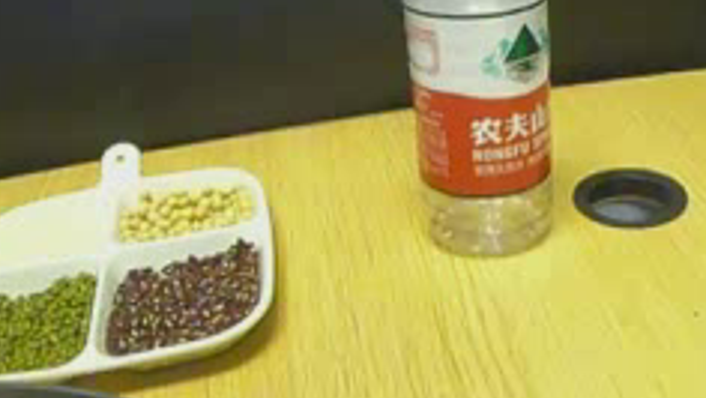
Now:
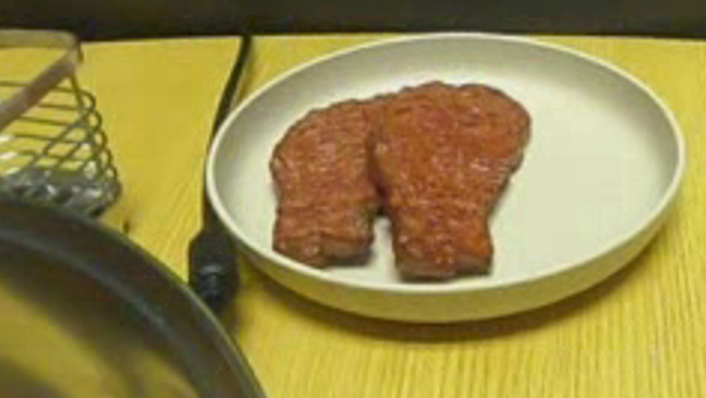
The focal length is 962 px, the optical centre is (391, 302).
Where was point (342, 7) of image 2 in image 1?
out of view
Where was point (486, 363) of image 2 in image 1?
out of view
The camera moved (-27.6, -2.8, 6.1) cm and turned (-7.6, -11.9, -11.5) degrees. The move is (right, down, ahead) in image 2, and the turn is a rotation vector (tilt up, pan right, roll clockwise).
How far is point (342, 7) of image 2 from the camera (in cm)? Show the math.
Same point in image 1: out of view, so can't triangulate
Estimated depth ≈ 54.5 cm
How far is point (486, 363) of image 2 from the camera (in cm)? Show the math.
Same point in image 1: out of view, so can't triangulate
Estimated depth ≈ 34.4 cm
